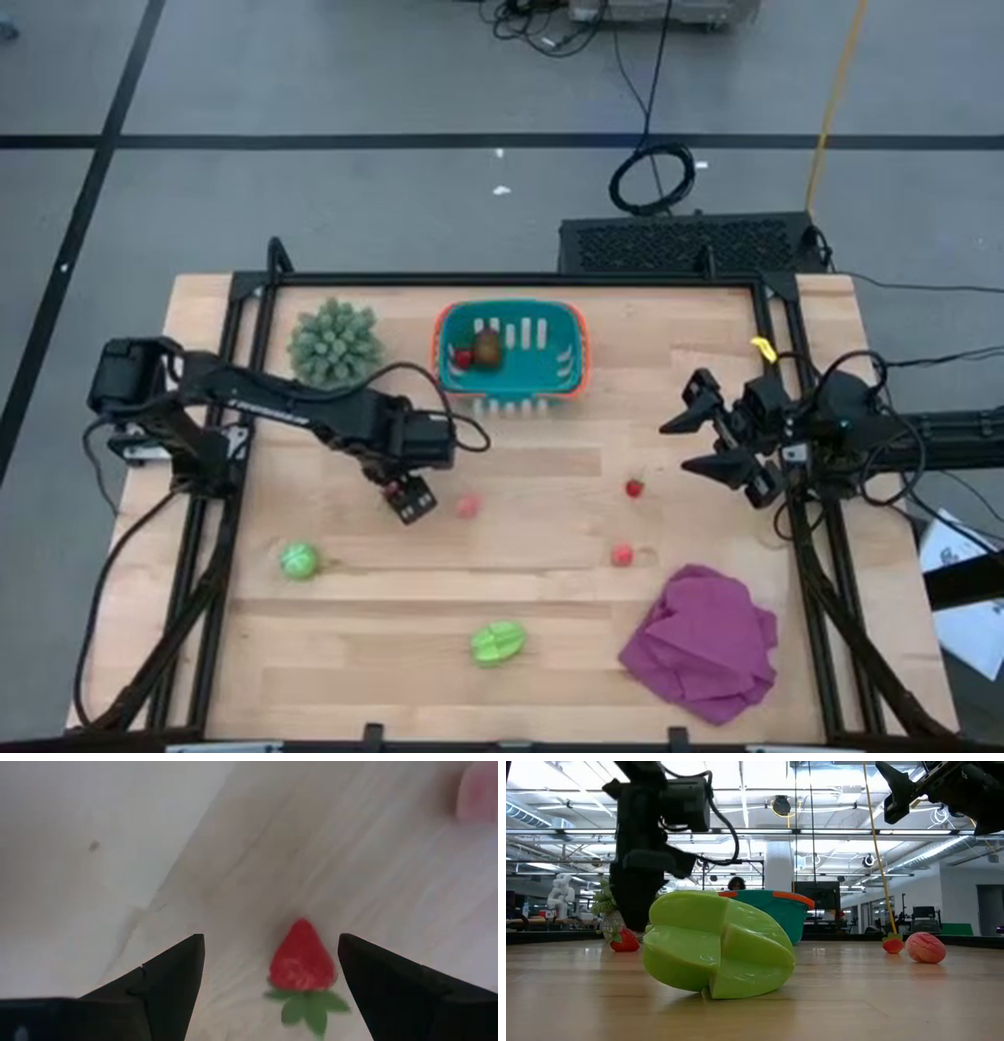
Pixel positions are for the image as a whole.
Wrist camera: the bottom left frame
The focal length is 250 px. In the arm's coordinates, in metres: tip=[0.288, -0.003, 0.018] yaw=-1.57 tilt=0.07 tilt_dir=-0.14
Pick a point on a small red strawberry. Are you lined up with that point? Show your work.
Small red strawberry: pixel (302, 965)
Going straight down, the gripper lands at: (270, 926)
Error right in the picture: about 0.015 m
Error up in the picture: about -0.016 m
Picture right, in the arm's axes = (cos(yaw), sin(yaw)) = (cos(-1.57), sin(-1.57)) = (0.001, -1.000)
Picture up, in the arm's axes = (-sin(yaw), cos(yaw)) = (1.000, 0.001)
Move = error right * picture right + error up * picture up = 0.015 * (0.001, -1.000) + (-0.016) * (1.000, 0.001) = (-0.016, -0.015) m
New position = tip + move = (0.288, -0.003) + (-0.016, -0.015) = (0.272, -0.018) m
Distance to move = sqrt((-0.016)^2 + (-0.015)^2) = 0.022 m
Lined up (within 0.02 m)? 0.022 >= 0.02, so no
